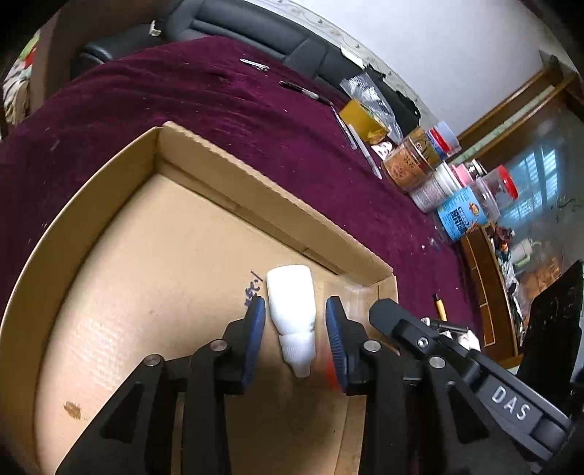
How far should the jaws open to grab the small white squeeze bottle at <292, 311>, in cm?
The small white squeeze bottle at <292, 311>: about 2.3 cm.
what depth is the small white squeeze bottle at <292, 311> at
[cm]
Depth: 11.3 cm.
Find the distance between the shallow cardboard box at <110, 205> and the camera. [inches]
Approximately 3.4 in.
